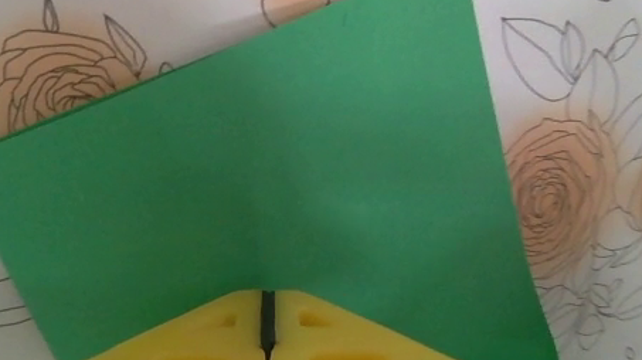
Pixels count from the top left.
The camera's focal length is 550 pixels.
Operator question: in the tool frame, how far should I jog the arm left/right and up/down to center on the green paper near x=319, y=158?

1.0 centimetres to the right; 2.1 centimetres up.

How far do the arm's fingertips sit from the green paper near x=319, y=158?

2.9 centimetres.

